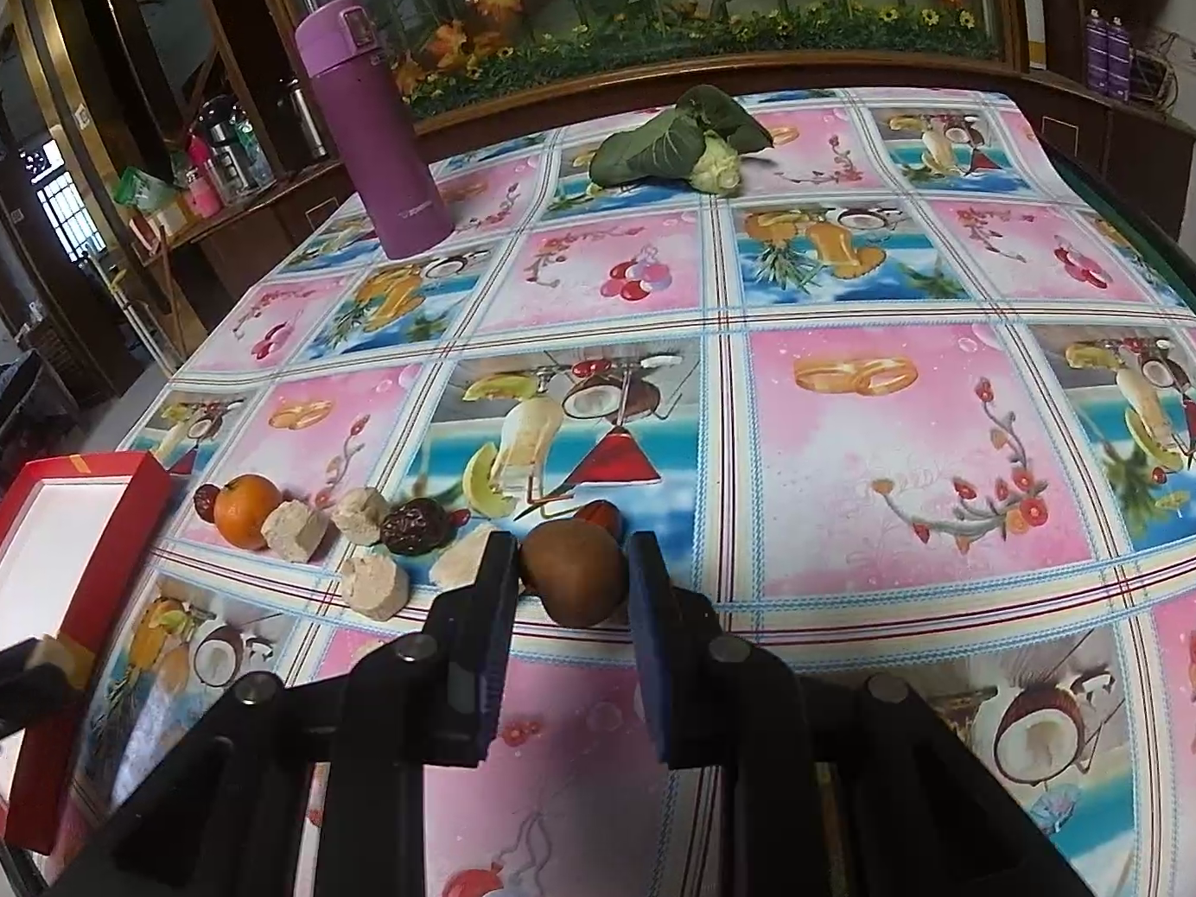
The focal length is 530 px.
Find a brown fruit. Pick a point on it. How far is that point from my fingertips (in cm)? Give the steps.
Where the fingertips would meet: pixel (572, 562), depth ≈ 12.9 cm
Brown fruit: pixel (575, 569), depth ≈ 11.2 cm
Ahead = object depth - fingertip depth = 11.2 - 12.9 = -1.7 cm
Right of the fingertips ≈ 0.0 cm
Down from the fingertips ≈ -0.4 cm
Straight-line distance = √(ahead² + right² + down²) = √((-1.7)² + 0.0² + (-0.4)²) = 1.7 cm
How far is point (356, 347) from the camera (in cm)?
32.6
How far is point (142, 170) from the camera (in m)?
1.308
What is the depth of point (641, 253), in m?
0.313
